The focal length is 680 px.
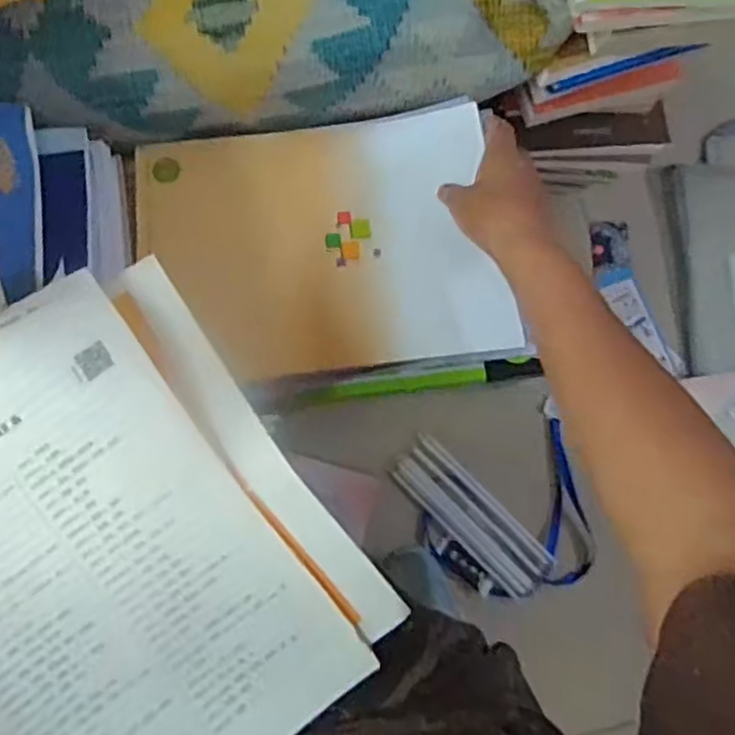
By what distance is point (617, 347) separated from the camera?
1.290 ft

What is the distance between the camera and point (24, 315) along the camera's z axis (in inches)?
14.72

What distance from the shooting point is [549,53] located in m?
0.512

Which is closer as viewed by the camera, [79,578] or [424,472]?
[79,578]

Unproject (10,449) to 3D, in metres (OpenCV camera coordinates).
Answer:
(-0.200, 0.043, 0.384)

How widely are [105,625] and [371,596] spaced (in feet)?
0.499

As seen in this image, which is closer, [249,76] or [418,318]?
[249,76]

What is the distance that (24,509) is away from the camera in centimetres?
39.5

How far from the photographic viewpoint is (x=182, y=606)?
408mm

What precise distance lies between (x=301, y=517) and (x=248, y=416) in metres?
0.063

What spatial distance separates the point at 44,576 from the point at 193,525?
0.301ft

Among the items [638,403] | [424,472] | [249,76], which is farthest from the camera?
[424,472]

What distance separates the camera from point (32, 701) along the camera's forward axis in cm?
42.2

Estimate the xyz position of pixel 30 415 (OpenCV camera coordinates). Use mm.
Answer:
(-187, 24, 377)

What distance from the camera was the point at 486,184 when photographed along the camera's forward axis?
1.580ft

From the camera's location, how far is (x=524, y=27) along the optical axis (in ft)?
1.621

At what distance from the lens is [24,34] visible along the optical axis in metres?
0.437

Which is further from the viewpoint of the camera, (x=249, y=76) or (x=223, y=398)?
(x=249, y=76)

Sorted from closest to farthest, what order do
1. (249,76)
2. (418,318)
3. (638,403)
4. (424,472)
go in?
(638,403), (249,76), (418,318), (424,472)

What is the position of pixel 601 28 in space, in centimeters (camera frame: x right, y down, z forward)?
(17.7, -25.6, 47.9)

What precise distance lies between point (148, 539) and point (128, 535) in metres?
0.011

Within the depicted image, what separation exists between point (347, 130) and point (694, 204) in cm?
55.5

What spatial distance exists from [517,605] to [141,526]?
558mm
